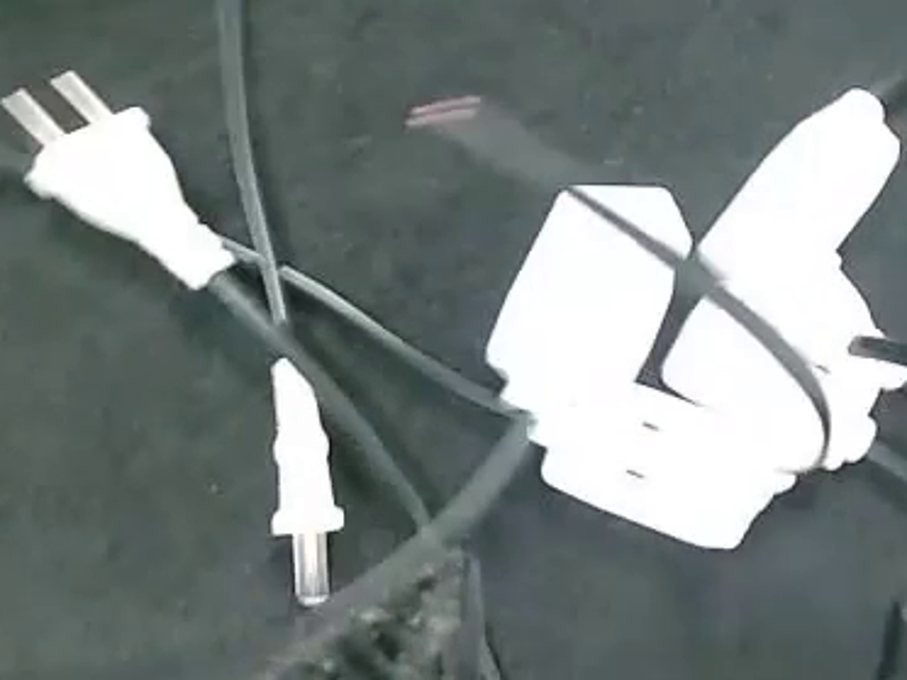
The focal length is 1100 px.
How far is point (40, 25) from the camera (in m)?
0.24
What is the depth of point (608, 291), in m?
0.25
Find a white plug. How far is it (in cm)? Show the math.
Location: (310, 513)
Endpoints: (307, 381), (307, 603)
Size in pixels = 603 - 381 = 222 px
Real size ≈ 5.0 cm
Depth = focal length · real size / size in pixels = 1100 · 5.0 / 222 = 24.8 cm
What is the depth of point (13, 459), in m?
0.24
